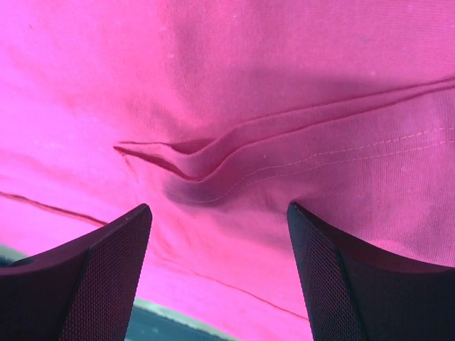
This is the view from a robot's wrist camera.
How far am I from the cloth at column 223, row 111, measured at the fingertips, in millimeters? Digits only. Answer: 52
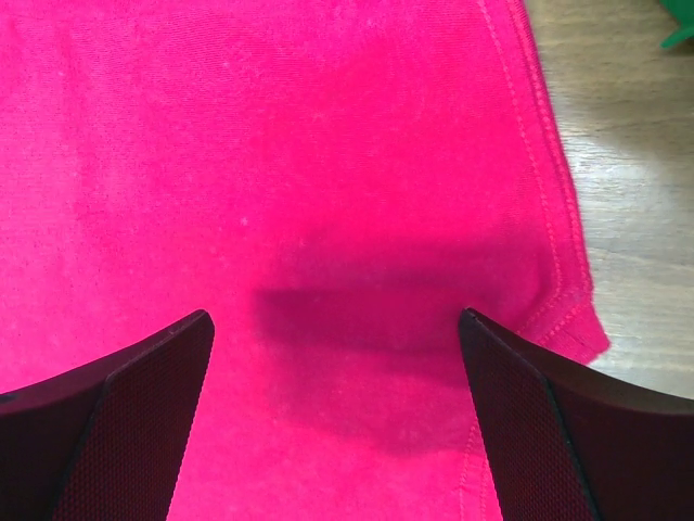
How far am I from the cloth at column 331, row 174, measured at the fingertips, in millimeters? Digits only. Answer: 51
